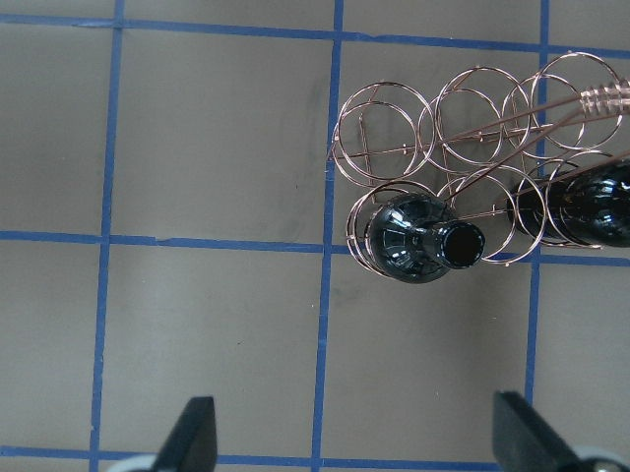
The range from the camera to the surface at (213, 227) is 50.4 centimeters.
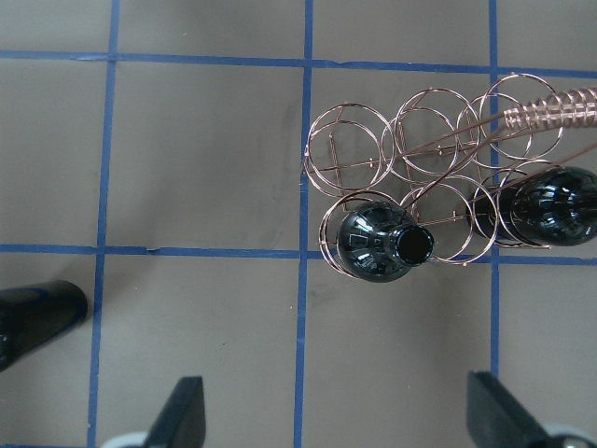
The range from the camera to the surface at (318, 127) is 53.7 centimeters.
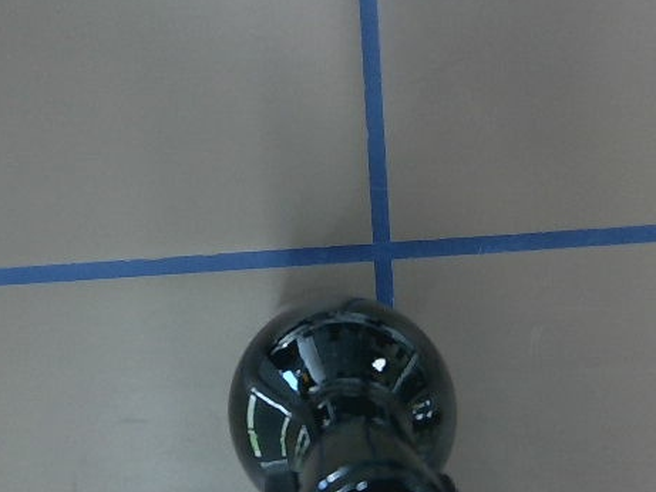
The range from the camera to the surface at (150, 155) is 36.3 centimeters.
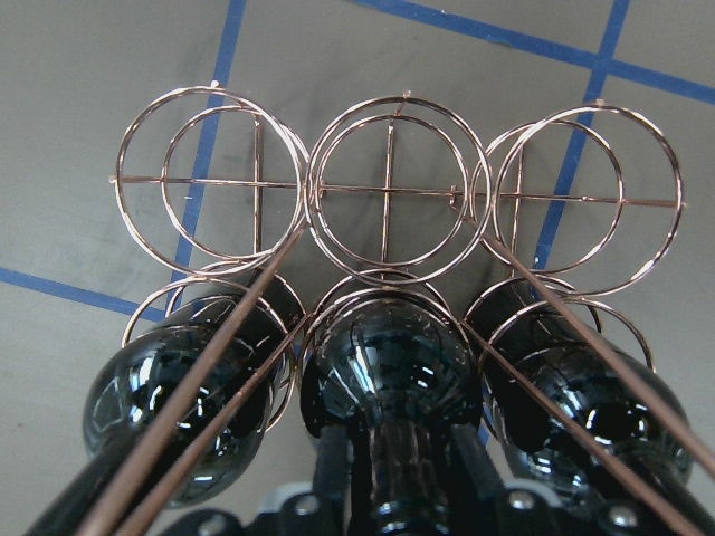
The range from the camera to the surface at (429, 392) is 18.2 centimeters.
